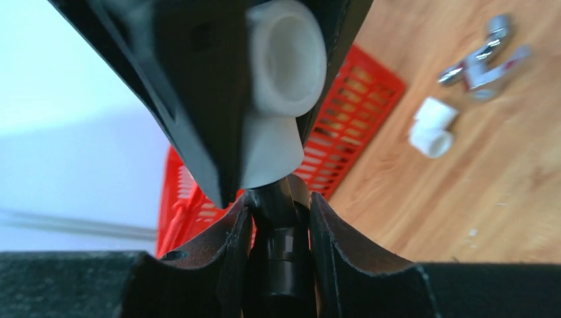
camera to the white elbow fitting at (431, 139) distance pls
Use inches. 12.5 in
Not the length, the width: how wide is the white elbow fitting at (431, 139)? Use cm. 4.6 cm
